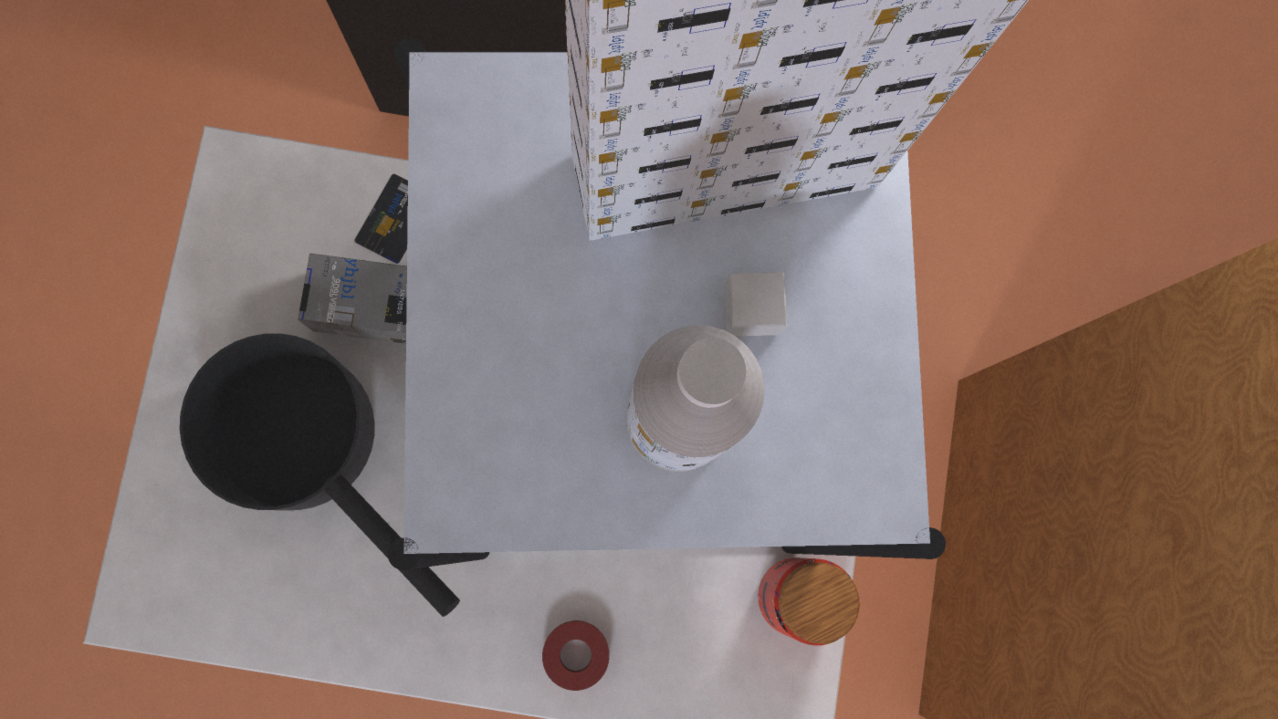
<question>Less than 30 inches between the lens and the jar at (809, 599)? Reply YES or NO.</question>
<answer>NO</answer>
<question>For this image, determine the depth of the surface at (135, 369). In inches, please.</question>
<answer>78.2 inches</answer>
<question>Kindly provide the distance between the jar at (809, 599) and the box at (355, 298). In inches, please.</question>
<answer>20.9 inches</answer>
